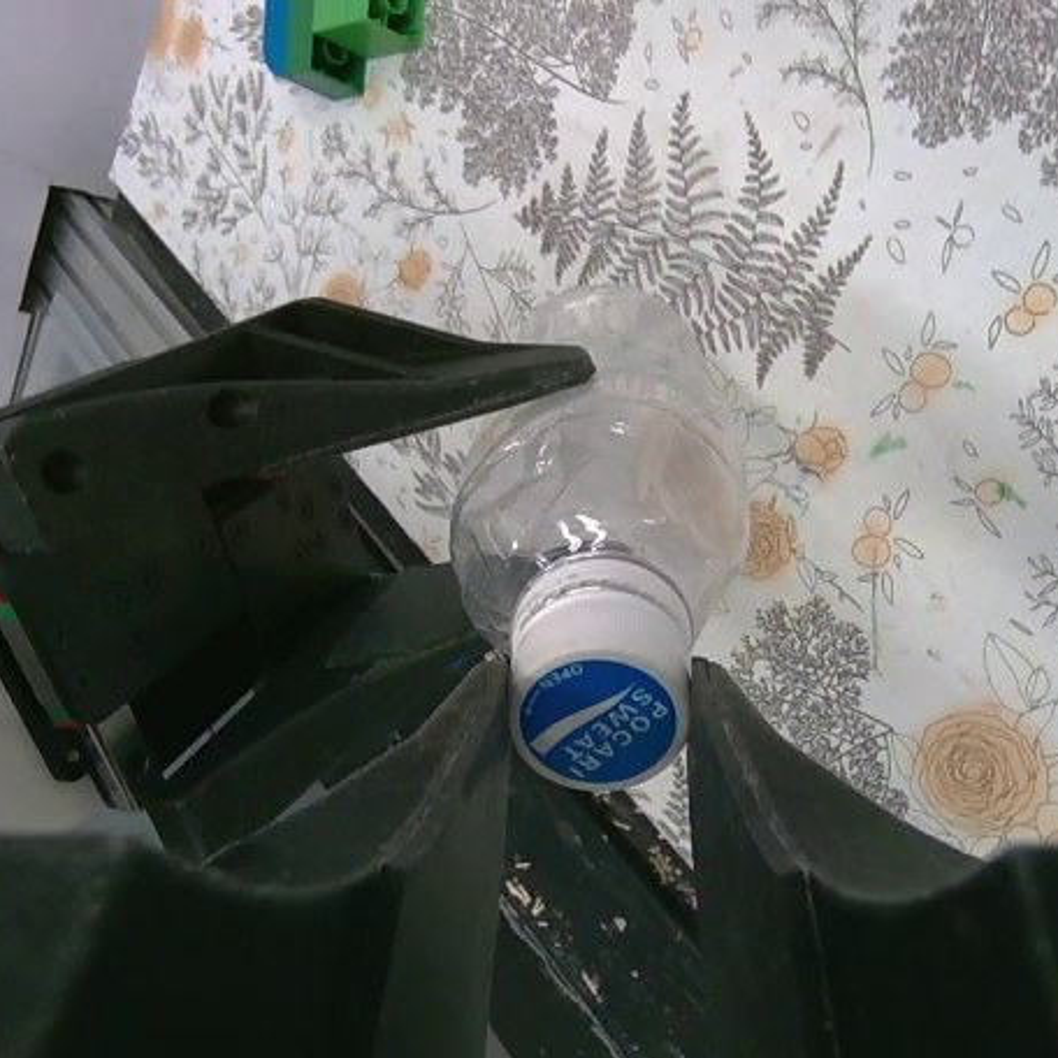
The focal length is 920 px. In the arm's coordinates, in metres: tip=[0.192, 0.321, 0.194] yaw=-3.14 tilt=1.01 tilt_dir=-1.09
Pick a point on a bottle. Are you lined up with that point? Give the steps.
Bottle: pixel (602, 504)
Going straight down, the gripper lands at: (602, 684)
Error right in the image ≈ -0.012 m
Error up in the image ≈ 0.030 m
Image right, in the arm's axes = (cos(yaw), sin(yaw)) = (cos(-3.14), sin(-3.14)) = (-1.000, -0.002)
Image up, in the arm's axes = (-sin(yaw), cos(yaw)) = (0.002, -1.000)
Move = error right × image right + error up × image up = -0.012 × (-1.000, -0.002) + 0.030 × (0.002, -1.000) = (0.012, -0.030) m
Target = tip + move = (0.192, 0.321) + (0.012, -0.030) = (0.204, 0.291) m
Distance to move = √(0.012² + (-0.030)²) = 0.032 m
Lined up (within 0.02 m)? 0.032 ≥ 0.02, so no
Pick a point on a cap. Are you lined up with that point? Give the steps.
Cap: pixel (602, 627)
Going straight down, the gripper lands at: (602, 684)
Error right in the image ≈ 0.007 m
Error up in the image ≈ 0.010 m
Image right, in the arm's axes = (cos(yaw), sin(yaw)) = (cos(-3.14), sin(-3.14)) = (-1.000, -0.002)
Image up, in the arm's axes = (-sin(yaw), cos(yaw)) = (0.002, -1.000)
Move = error right × image right + error up × image up = 0.007 × (-1.000, -0.002) + 0.010 × (0.002, -1.000) = (-0.007, -0.010) m
Target = tip + move = (0.192, 0.321) + (-0.007, -0.010) = (0.185, 0.311) m
Distance to move = √((-0.007)² + (-0.010)²) = 0.012 m
Lined up (within 0.02 m)? 0.012 < 0.02, so yes
